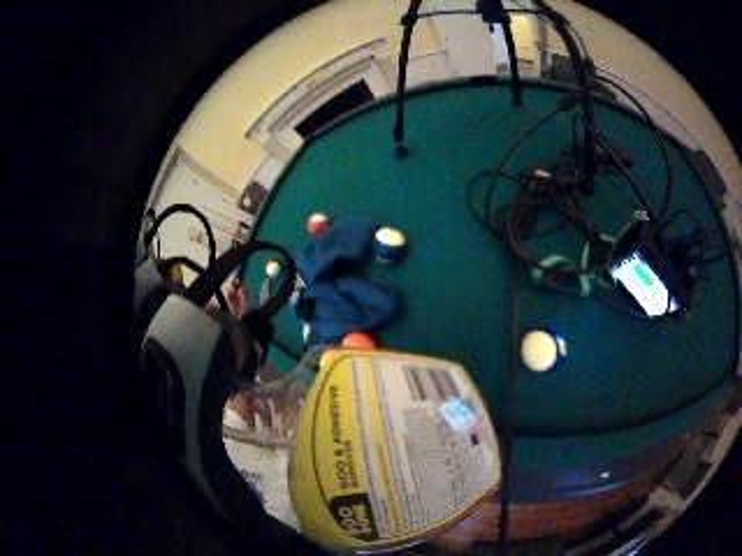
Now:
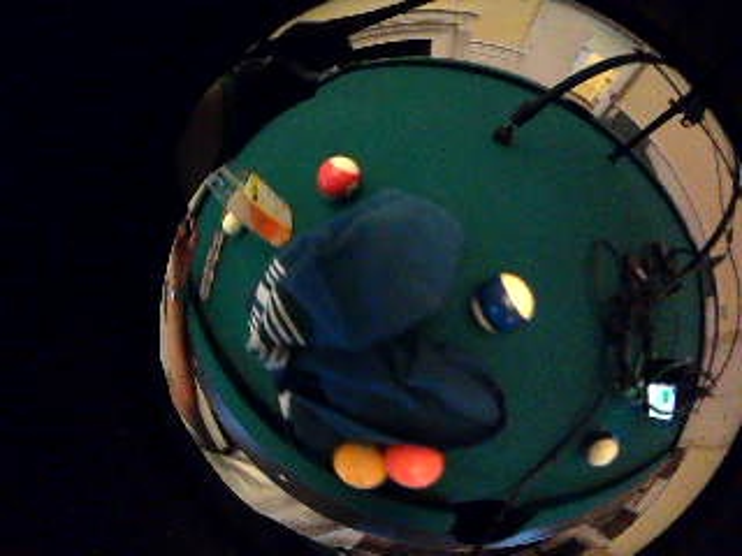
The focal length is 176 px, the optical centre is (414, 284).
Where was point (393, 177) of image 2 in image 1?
[341, 212]
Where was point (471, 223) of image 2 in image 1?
[377, 216]
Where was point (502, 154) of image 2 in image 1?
[397, 164]
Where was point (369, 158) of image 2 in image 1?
[330, 208]
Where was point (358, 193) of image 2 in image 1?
[328, 228]
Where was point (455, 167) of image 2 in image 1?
[369, 190]
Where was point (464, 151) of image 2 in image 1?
[375, 177]
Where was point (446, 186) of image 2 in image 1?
[365, 204]
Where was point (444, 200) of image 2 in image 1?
[364, 212]
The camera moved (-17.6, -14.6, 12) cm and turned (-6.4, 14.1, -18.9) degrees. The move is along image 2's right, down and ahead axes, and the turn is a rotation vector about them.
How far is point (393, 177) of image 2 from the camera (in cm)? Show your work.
In image 1: (341, 212)
Lens distortion: too large to triangulate
Depth by eye ~ 22.5 cm
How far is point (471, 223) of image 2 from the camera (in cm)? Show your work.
In image 1: (377, 216)
Lens distortion: small
Corrected for the turn = (377, 216) rotated by (6.4, -14.1, 18.9) degrees = (357, 169)
Parallax in x = 357 - 471 = -114 px
Pixels from centre = 357 - 414 = -57 px
Depth = (focal length * move right - pixels from centre * move ahead) / parallax = (176 * (-17.6) - (-57) * 12) / (-114) = (-3097.6 - (-684)) / (-114) = -2413.6 / (-114) = 21.2 cm
